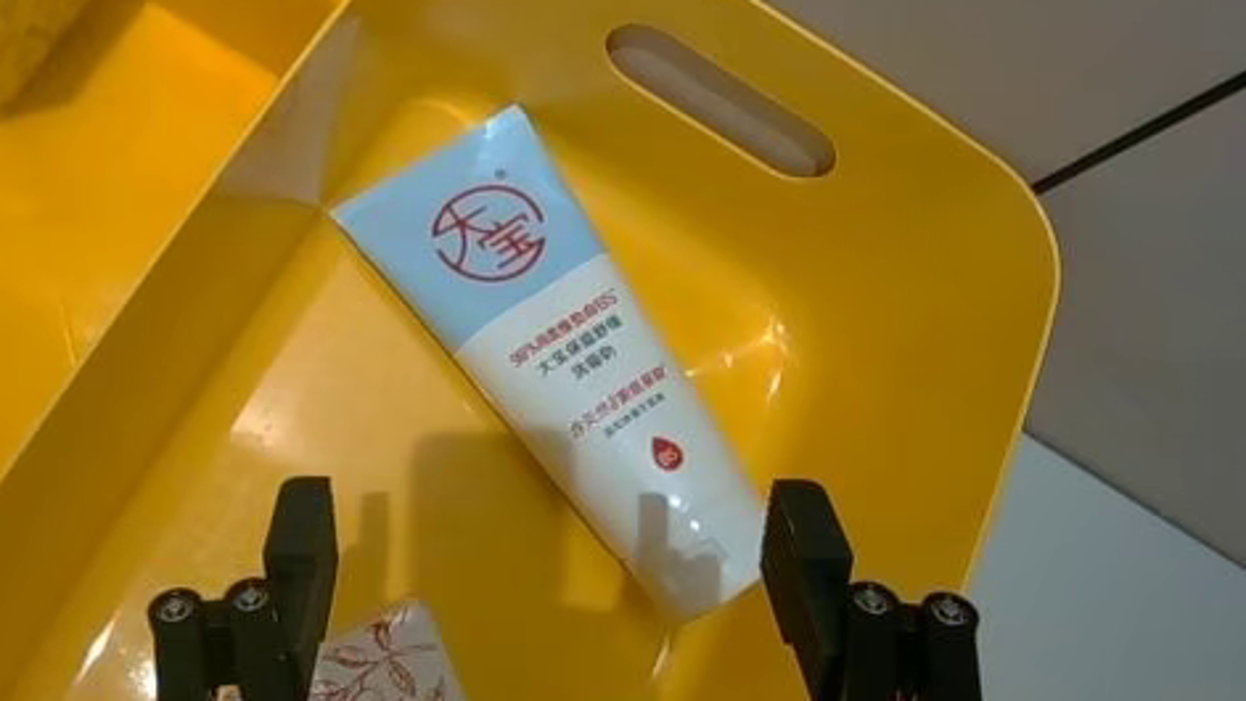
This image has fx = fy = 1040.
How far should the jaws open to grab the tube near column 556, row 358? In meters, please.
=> 0.060
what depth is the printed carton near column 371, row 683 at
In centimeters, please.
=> 32.6
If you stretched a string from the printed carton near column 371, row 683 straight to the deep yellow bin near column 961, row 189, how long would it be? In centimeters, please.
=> 23.3
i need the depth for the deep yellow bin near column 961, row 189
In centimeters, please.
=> 30.1
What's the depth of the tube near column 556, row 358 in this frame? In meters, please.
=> 0.344
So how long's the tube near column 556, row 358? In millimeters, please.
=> 182
